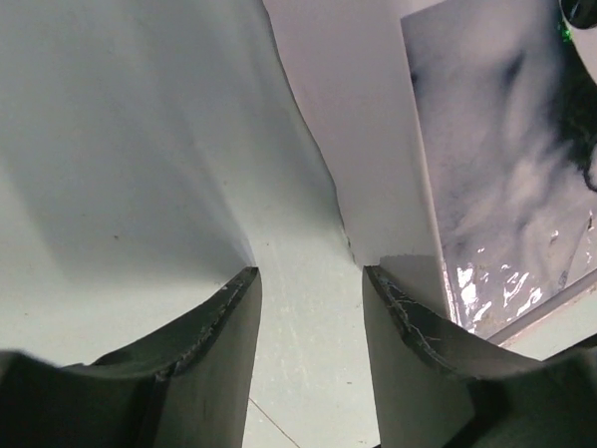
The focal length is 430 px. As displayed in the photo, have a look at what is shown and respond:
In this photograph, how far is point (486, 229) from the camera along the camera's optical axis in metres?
0.10

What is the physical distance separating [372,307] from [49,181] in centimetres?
9.6

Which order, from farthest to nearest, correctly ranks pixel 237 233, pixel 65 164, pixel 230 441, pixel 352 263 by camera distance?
pixel 352 263 > pixel 237 233 > pixel 65 164 > pixel 230 441

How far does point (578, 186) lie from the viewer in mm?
109

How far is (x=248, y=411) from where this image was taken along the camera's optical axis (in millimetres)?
176

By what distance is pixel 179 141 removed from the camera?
12.8cm

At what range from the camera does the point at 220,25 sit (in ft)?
0.40

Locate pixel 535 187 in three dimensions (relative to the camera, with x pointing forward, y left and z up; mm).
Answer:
(104, -59, 9)

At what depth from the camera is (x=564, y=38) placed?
0.294 feet

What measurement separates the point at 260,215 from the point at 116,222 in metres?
0.04

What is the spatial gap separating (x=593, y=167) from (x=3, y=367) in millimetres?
126

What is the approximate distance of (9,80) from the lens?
10.8 cm

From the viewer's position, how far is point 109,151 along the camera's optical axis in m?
0.12

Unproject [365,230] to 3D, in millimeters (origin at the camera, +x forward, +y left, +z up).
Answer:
(141, -22, -2)

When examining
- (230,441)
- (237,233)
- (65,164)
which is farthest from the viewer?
(237,233)

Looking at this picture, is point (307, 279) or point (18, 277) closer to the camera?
point (18, 277)

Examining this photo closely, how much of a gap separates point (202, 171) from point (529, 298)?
0.341ft

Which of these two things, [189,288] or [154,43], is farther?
[189,288]

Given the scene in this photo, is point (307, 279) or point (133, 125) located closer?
point (133, 125)

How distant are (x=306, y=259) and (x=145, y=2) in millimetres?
96

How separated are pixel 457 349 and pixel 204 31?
0.10 meters

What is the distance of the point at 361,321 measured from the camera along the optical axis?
181 millimetres

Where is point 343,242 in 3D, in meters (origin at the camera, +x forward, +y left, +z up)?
(0.163, -0.017, -0.007)
